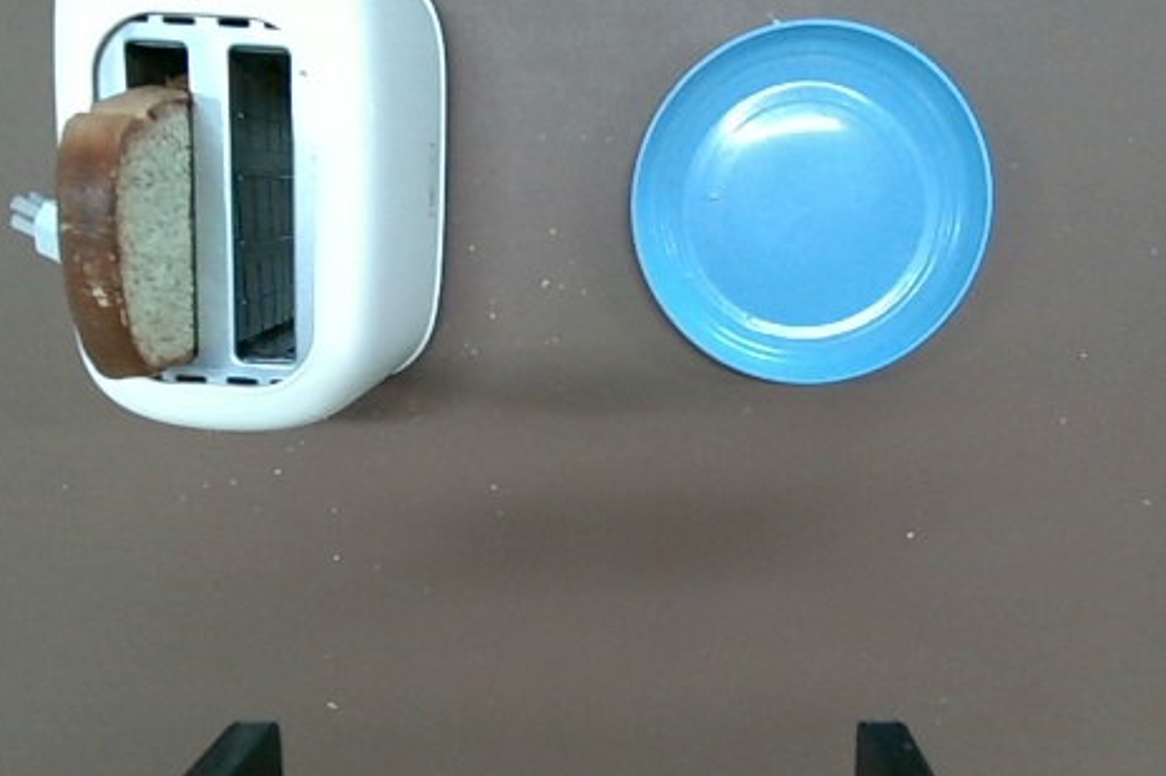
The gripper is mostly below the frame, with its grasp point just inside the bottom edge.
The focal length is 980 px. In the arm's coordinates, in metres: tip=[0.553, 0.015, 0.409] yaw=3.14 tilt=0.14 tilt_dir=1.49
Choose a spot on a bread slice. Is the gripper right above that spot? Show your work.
Bread slice: pixel (126, 212)
Going straight down, the gripper lands at: (622, 320)
Offset right in the image ≈ -0.167 m
Offset up in the image ≈ 0.081 m
Image right, in the arm's axes = (cos(yaw), sin(yaw)) = (cos(3.14), sin(3.14)) = (-1.000, 0.002)
Image up, in the arm's axes = (-sin(yaw), cos(yaw)) = (-0.002, -1.000)
Move = offset right × image right + offset up × image up = -0.167 × (-1.000, 0.002) + 0.081 × (-0.002, -1.000) = (0.167, -0.081) m
New position = tip + move = (0.553, 0.015) + (0.167, -0.081) = (0.720, -0.066) m
Distance to move = √(0.167² + (-0.081)²) = 0.186 m
Lined up (within 0.02 m)? 0.186 ≥ 0.02, so no
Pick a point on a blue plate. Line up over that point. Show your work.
Blue plate: pixel (812, 189)
Going straight down, the gripper lands at: (622, 320)
Offset right in the image ≈ 0.109 m
Offset up in the image ≈ 0.072 m
Image right, in the arm's axes = (cos(yaw), sin(yaw)) = (cos(3.14), sin(3.14)) = (-1.000, 0.002)
Image up, in the arm's axes = (-sin(yaw), cos(yaw)) = (-0.002, -1.000)
Move = offset right × image right + offset up × image up = 0.109 × (-1.000, 0.002) + 0.072 × (-0.002, -1.000) = (-0.109, -0.072) m
New position = tip + move = (0.553, 0.015) + (-0.109, -0.072) = (0.444, -0.057) m
Distance to move = √((-0.109)² + (-0.072)²) = 0.131 m
Lined up before moving (within 0.02 m)? 0.131 ≥ 0.02, so no
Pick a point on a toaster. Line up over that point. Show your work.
Toaster: pixel (305, 43)
Going straight down, the gripper lands at: (622, 320)
Offset right in the image ≈ -0.119 m
Offset up in the image ≈ 0.142 m
Image right, in the arm's axes = (cos(yaw), sin(yaw)) = (cos(3.14), sin(3.14)) = (-1.000, 0.002)
Image up, in the arm's axes = (-sin(yaw), cos(yaw)) = (-0.002, -1.000)
Move = offset right × image right + offset up × image up = -0.119 × (-1.000, 0.002) + 0.142 × (-0.002, -1.000) = (0.119, -0.142) m
New position = tip + move = (0.553, 0.015) + (0.119, -0.142) = (0.672, -0.127) m
Distance to move = √(0.119² + (-0.142)²) = 0.185 m
Lined up before moving (within 0.02 m)? 0.185 ≥ 0.02, so no
